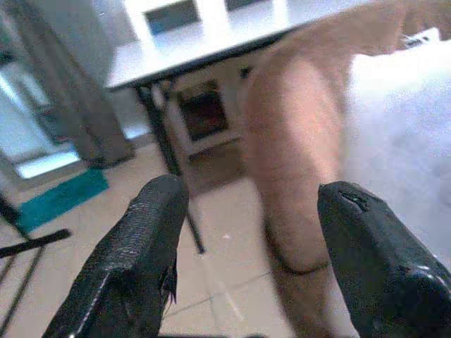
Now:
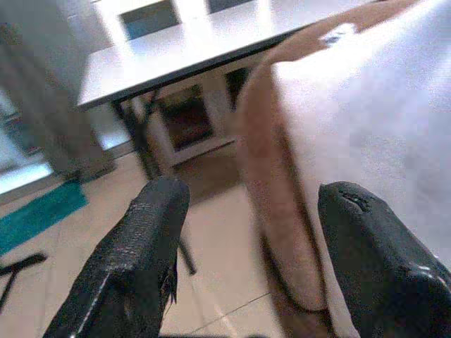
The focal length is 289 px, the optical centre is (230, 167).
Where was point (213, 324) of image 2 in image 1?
[217, 299]
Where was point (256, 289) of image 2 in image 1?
[259, 268]
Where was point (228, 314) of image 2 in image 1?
[233, 292]
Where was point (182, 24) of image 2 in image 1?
[201, 21]
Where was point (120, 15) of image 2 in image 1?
[145, 13]
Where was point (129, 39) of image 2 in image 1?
[152, 34]
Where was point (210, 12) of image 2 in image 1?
[228, 10]
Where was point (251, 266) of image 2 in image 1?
[257, 249]
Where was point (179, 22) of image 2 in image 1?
[199, 19]
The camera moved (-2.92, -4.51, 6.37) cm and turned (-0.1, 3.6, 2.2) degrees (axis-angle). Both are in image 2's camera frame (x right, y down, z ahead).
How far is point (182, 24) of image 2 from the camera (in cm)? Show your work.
In image 1: (201, 21)
Lens distortion: small
With the camera's turn undone = (201, 21) rotated by (0.1, -3.6, -2.2) degrees = (177, 21)
Parallax in x = 177 - 182 = -5 px, too small to triangulate
Depth ≈ 108.8 cm
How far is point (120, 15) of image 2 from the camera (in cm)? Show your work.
In image 1: (145, 13)
Lens distortion: small
With the camera's turn undone = (145, 13) rotated by (0.1, -3.6, -2.2) degrees = (119, 13)
Parallax in y = 13 - 15 = -2 px, too small to triangulate
Depth ≈ 105.9 cm
